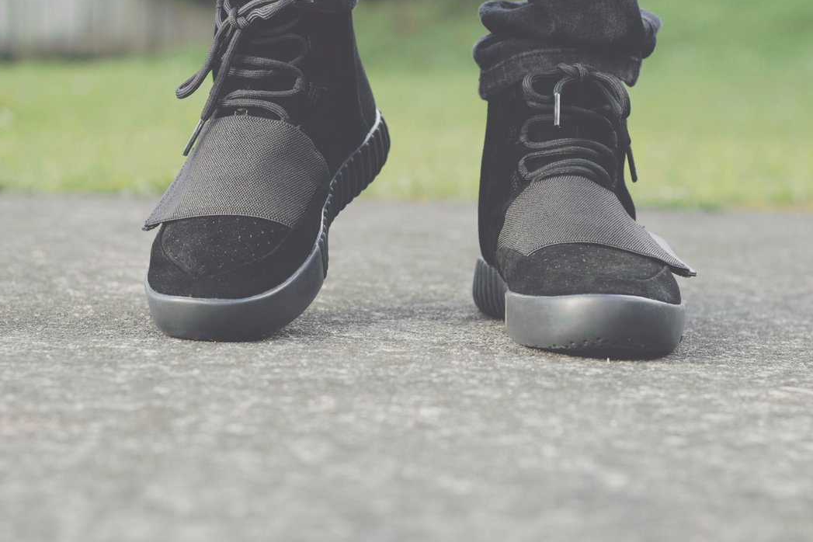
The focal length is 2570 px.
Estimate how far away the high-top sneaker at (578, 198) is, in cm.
160.4
